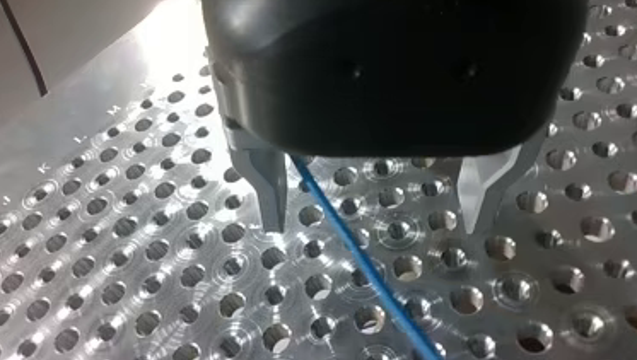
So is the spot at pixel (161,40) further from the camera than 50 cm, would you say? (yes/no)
No

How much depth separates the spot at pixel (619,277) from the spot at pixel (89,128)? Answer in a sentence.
Along the depth axis, the spot at pixel (89,128) lies beyond the spot at pixel (619,277) by 10.3 cm.

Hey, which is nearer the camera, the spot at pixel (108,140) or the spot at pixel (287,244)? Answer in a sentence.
Of the two, the spot at pixel (108,140) and the spot at pixel (287,244), the one nearest the camera is the spot at pixel (287,244).

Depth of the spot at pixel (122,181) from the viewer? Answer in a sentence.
The z-distance from the camera to the spot at pixel (122,181) is 21.5 cm.

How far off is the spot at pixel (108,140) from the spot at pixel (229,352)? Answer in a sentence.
From the spot at pixel (229,352) to the spot at pixel (108,140) it is 12.4 cm.

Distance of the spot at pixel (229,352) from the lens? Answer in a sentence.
Seen from the camera, the spot at pixel (229,352) lies at a depth of 15.6 cm.

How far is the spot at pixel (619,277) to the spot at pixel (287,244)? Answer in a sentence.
As the crow flies, the spot at pixel (619,277) to the spot at pixel (287,244) is 10.0 cm.

